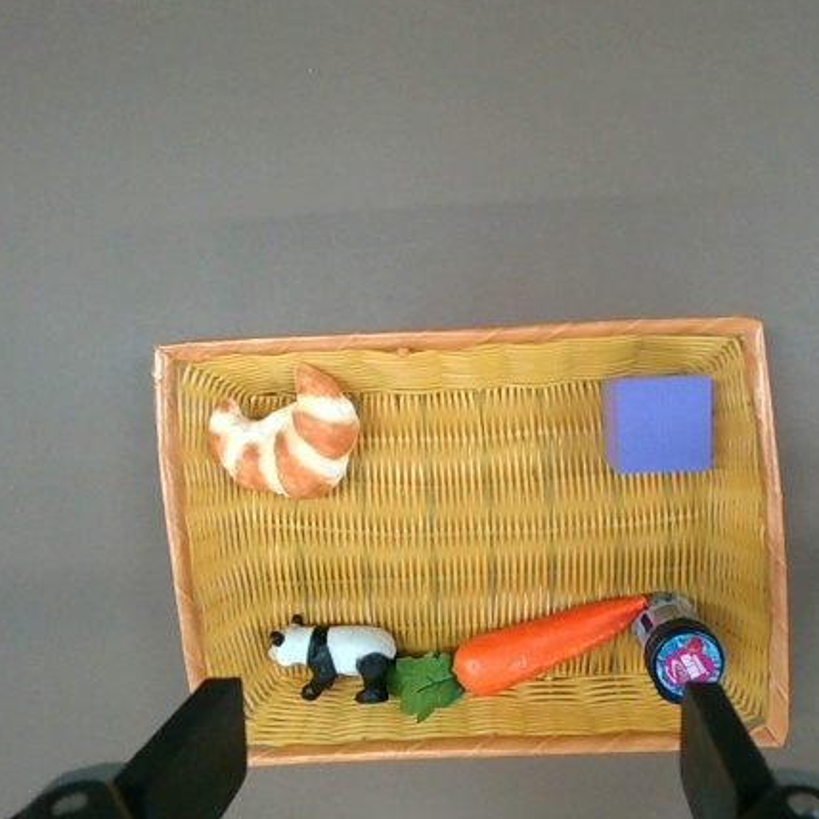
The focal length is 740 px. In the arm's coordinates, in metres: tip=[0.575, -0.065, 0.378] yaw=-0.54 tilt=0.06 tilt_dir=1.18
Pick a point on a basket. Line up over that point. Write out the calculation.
Basket: pixel (479, 513)
Spot straight below the gripper: (501, 515)
Error right in the picture ≈ -0.016 m
Error up in the picture ≈ 0.001 m
Picture right, in the arm's axes = (cos(yaw), sin(yaw)) = (cos(-0.54), sin(-0.54)) = (0.858, -0.514)
Picture up, in the arm's axes = (-sin(yaw), cos(yaw)) = (0.514, 0.858)
Move = error right · picture right + error up · picture up = -0.016 · (0.858, -0.514) + 0.001 · (0.514, 0.858) = (-0.013, 0.009) m
Goal = tip + move = (0.575, -0.065) + (-0.013, 0.009) = (0.562, -0.056) m
Distance to move = √((-0.013)² + 0.009²) = 0.016 m
Lined up already (within 0.02 m)? 0.016 < 0.02, so yes
